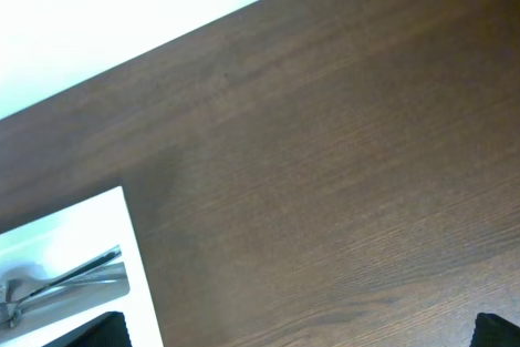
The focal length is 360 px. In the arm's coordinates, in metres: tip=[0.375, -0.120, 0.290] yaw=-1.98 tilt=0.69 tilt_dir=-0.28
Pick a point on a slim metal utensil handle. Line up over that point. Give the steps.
Slim metal utensil handle: pixel (112, 254)
Spot straight below the gripper: (328, 302)
Gap right in the picture ≈ -0.249 m
Gap up in the picture ≈ 0.051 m
Picture right, in the arm's axes = (cos(yaw), sin(yaw)) = (cos(-1.98), sin(-1.98)) = (-0.398, -0.917)
Picture up, in the arm's axes = (-sin(yaw), cos(yaw)) = (0.917, -0.398)
Move = gap right × picture right + gap up × picture up = -0.249 × (-0.398, -0.917) + 0.051 × (0.917, -0.398) = (0.146, 0.208) m
New position = tip + move = (0.375, -0.120) + (0.146, 0.208) = (0.521, 0.088) m
Distance to move = √(0.146² + 0.208²) = 0.254 m
Already lined up (within 0.02 m)? 0.254 ≥ 0.02, so no
